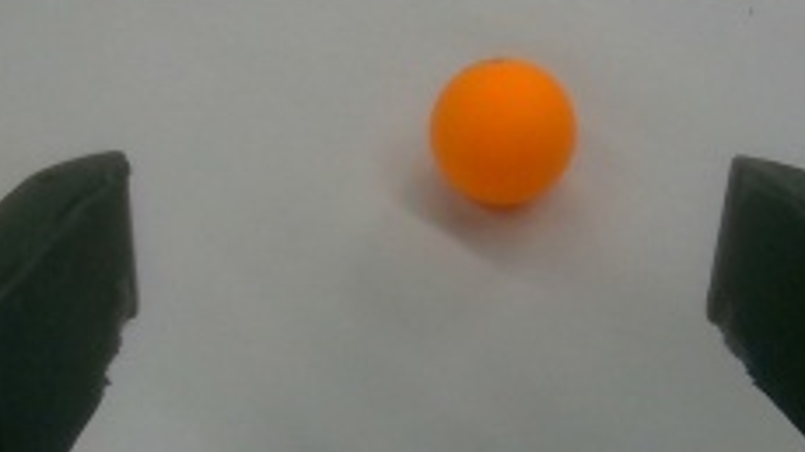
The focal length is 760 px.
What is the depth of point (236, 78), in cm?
25.5
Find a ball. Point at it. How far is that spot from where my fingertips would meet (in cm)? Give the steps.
Where the fingertips would meet: pixel (412, 187), depth ~ 11.2 cm
Ball: pixel (505, 131), depth ~ 19.9 cm
Ahead = object depth - fingertip depth = 19.9 - 11.2 = 8.7 cm
Right of the fingertips ~ 3.1 cm
Down from the fingertips ~ -1.0 cm
Total distance = sqrt(ahead**2 + right**2 + down**2) = sqrt(8.7**2 + 3.1**2 + (-1.0)**2) = 9.3 cm
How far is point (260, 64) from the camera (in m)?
0.260
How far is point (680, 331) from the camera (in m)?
0.199
